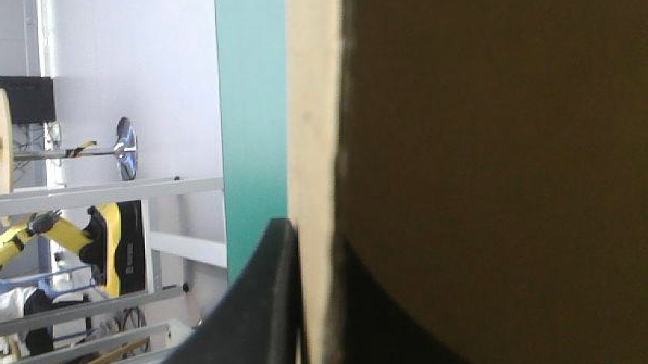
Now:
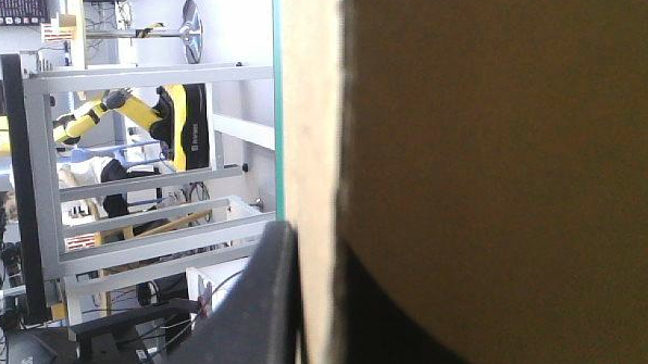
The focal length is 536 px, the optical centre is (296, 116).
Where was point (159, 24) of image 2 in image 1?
[91, 142]
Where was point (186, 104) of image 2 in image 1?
[120, 224]
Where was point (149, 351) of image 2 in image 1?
out of view
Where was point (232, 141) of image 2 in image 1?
[170, 260]
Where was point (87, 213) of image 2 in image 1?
[7, 353]
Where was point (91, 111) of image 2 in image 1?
[16, 237]
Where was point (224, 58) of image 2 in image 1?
[161, 173]
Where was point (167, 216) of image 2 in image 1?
[99, 349]
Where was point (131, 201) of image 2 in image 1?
[57, 335]
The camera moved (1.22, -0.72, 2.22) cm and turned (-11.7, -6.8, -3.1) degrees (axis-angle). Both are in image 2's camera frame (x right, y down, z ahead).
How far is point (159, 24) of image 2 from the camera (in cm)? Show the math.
Match in image 1: (91, 142)
Lens distortion: small
Without the rotation = (91, 142) rotated by (11.7, 6.8, 3.1) degrees = (161, 24)
Disparity in x = 161 - 159 = 2 px, too small to triangulate
Estimated depth ≈ 330.8 cm
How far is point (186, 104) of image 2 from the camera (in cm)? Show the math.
Match in image 1: (120, 224)
Lens distortion: small
Without the rotation = (120, 224) rotated by (11.7, 6.8, 3.1) degrees = (188, 104)
Disparity in x = 188 - 186 = 2 px, too small to triangulate
Estimated depth ≈ 262.5 cm
